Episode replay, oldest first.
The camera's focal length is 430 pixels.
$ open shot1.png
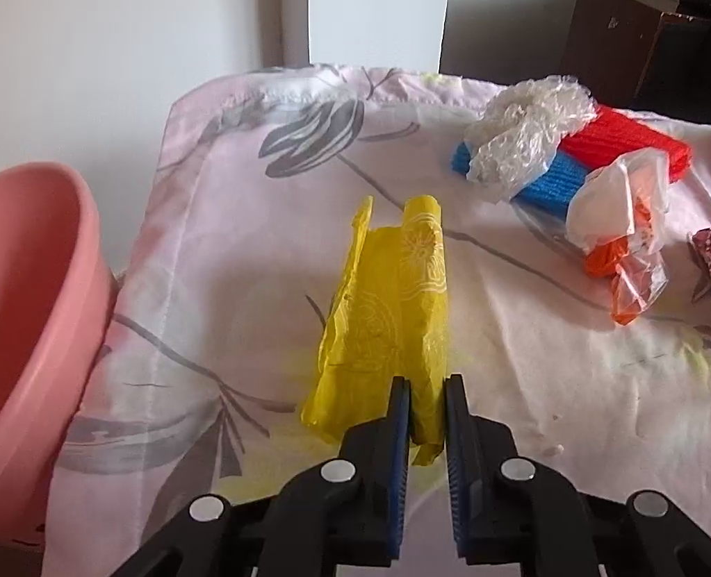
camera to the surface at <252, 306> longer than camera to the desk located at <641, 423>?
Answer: yes
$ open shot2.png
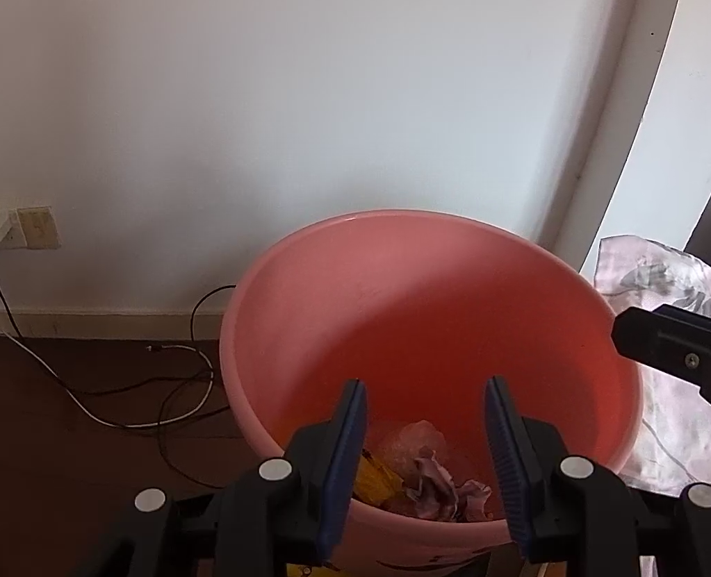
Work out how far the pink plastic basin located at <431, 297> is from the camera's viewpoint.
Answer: 32.1cm
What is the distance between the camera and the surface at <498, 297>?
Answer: 29.6cm
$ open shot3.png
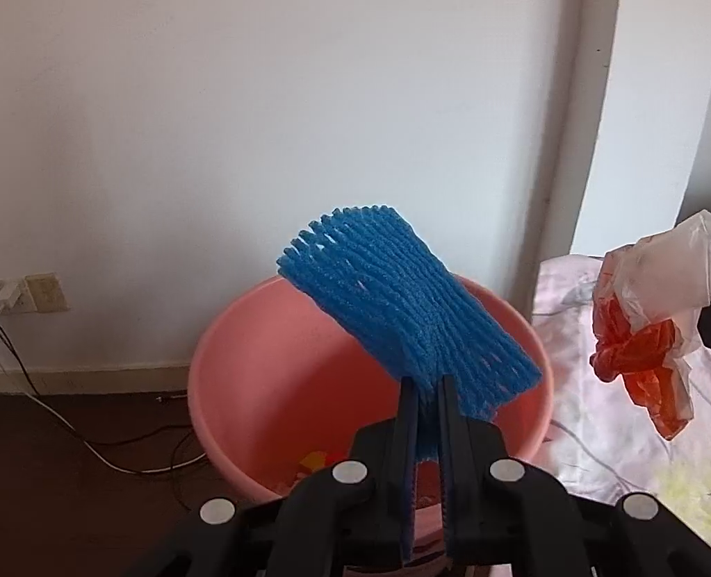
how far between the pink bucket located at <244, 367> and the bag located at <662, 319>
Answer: 26.8cm
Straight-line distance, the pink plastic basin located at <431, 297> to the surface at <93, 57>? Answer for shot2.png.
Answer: 61.3cm
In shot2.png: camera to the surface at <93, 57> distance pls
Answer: 49.4cm
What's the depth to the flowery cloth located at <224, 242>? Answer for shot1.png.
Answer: 20.3cm
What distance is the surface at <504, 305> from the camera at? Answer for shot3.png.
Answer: 29.1cm
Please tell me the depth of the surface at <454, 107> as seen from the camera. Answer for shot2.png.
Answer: 61.8cm
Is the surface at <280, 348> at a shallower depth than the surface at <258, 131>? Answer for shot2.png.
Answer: yes
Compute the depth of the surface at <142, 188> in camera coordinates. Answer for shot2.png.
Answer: 65.0cm
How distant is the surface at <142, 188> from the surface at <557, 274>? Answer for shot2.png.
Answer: 65.1cm
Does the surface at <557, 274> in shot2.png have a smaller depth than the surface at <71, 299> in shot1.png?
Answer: no
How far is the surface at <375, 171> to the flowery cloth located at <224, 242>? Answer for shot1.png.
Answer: 9.5cm
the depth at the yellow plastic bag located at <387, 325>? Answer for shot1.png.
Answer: 13.1cm
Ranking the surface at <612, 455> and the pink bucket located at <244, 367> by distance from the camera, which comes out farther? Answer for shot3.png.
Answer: the pink bucket located at <244, 367>
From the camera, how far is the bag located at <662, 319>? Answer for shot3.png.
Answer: 10.9cm
